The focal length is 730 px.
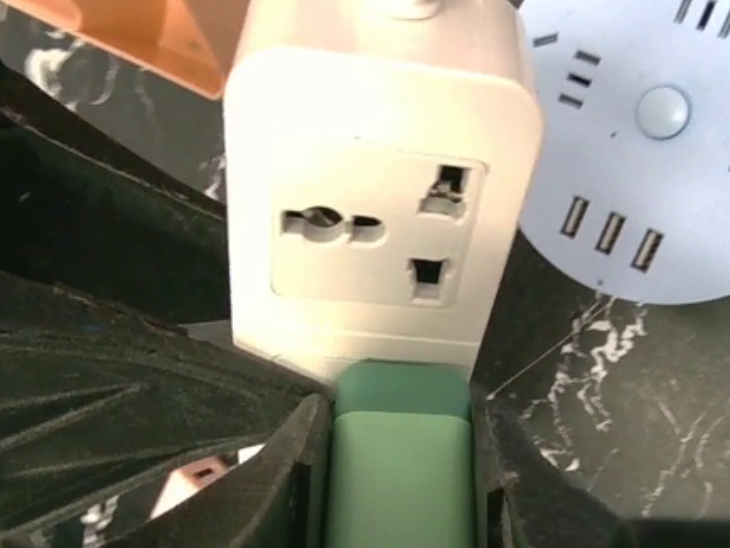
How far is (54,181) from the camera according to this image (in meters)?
0.156

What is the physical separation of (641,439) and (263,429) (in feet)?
0.484

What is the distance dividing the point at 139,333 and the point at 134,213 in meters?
0.037

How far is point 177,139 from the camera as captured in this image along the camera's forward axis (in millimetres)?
349

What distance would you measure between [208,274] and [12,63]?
29.9cm

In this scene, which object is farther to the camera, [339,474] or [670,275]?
[670,275]

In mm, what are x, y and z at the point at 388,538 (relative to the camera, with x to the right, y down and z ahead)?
(4, 44, 118)

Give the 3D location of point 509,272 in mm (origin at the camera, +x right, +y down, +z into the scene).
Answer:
(53, 0, 261)

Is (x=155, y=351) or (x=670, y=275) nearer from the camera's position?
(x=155, y=351)

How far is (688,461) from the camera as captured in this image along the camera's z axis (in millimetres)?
231

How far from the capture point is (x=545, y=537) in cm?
7.4

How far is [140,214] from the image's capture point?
16.3cm

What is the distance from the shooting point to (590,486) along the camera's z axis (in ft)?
0.830

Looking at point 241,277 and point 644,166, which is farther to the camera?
point 644,166

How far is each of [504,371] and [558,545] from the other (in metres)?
0.200

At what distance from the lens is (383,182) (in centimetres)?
11.7

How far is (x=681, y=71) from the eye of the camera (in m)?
0.192

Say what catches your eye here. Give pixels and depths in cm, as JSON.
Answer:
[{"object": "green plug", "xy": [400, 506], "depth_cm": 12.1}, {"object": "round pale blue power hub", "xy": [698, 103], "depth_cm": 19.1}]
